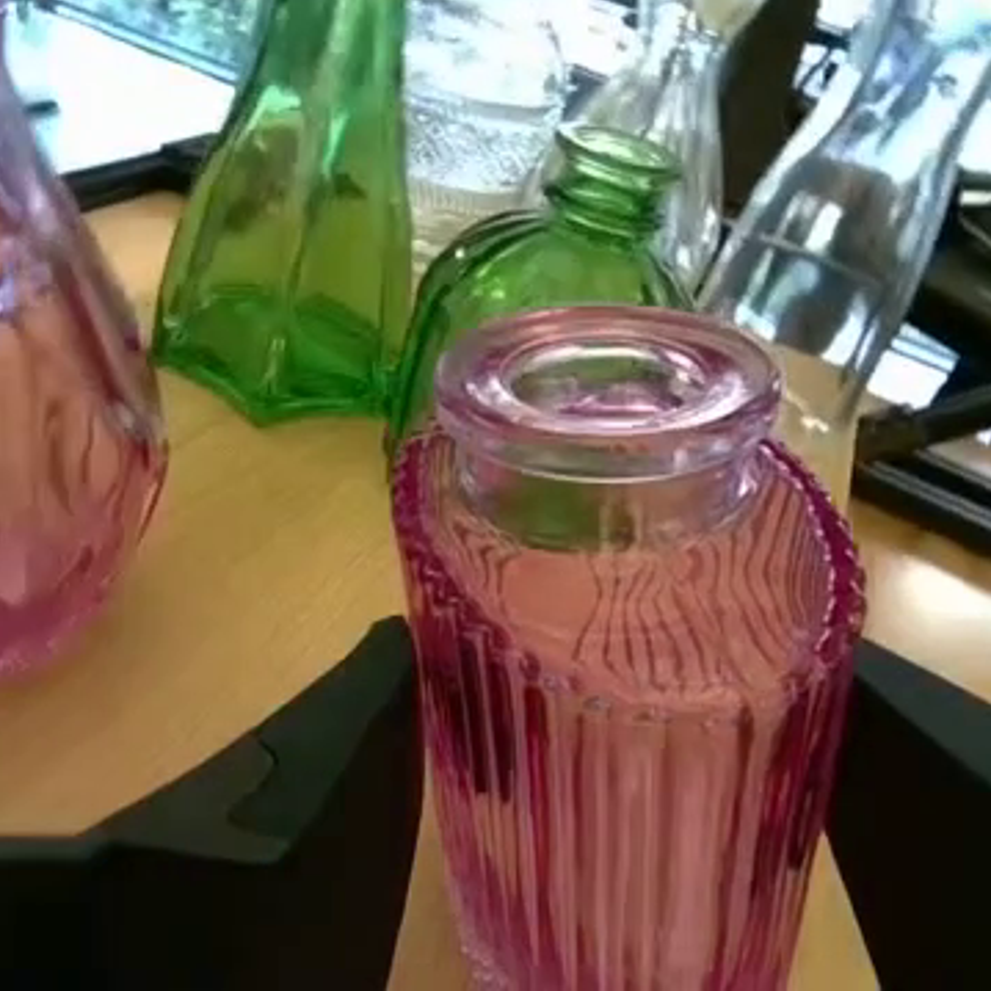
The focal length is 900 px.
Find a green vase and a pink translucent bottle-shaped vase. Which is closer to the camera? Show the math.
Green vase: pixel (285, 288), depth ≈ 19.6 cm
Pink translucent bottle-shaped vase: pixel (636, 586), depth ≈ 8.7 cm
Comparison: 8.7 < 19.6
Closer: pink translucent bottle-shaped vase
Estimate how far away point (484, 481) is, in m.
0.090
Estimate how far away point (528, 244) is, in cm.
18.1
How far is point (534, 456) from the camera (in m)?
0.086
